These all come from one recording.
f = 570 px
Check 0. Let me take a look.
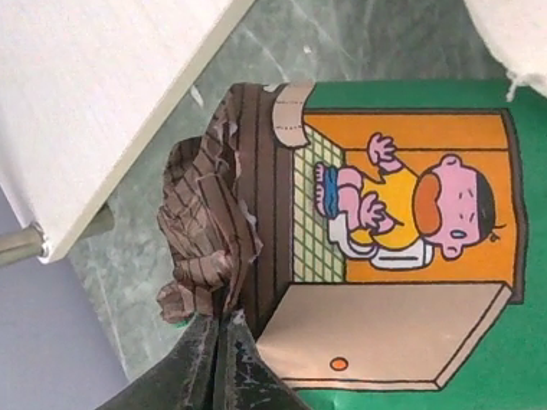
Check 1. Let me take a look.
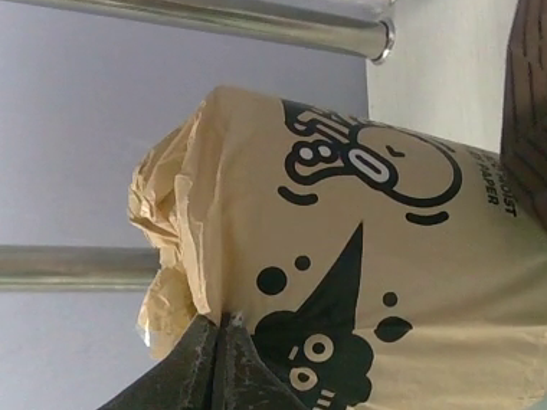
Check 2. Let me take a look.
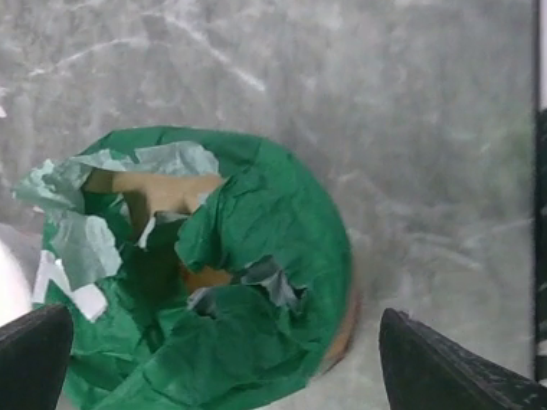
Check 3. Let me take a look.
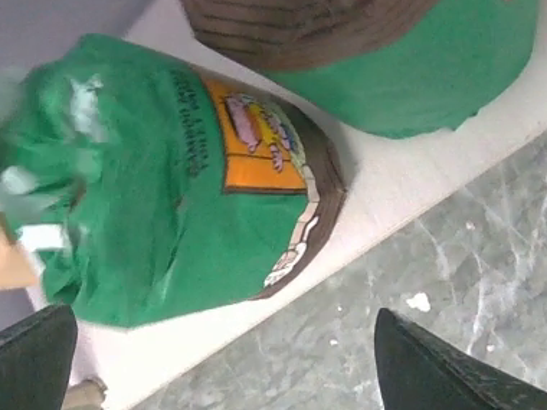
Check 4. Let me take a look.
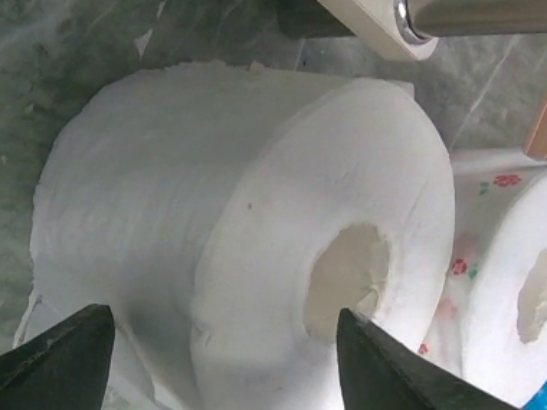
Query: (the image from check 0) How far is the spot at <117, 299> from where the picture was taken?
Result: It's about 52.5 cm away.
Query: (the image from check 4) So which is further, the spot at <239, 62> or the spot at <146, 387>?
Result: The spot at <239, 62>, by depth.
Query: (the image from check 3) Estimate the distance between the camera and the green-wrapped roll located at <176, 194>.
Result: Depth: 18.8 cm.
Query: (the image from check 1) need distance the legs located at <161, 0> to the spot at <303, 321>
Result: My estimate is 24.5 cm.
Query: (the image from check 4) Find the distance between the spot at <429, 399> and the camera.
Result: 8.7 cm or so.
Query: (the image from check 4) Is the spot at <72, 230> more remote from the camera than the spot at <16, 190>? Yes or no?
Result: No
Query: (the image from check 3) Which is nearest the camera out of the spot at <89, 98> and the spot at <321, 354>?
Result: The spot at <89, 98>, I think.
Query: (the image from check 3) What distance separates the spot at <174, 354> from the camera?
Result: 34.8 cm.
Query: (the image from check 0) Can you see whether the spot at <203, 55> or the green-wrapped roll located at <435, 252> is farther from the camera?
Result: The farther one is the spot at <203, 55>.
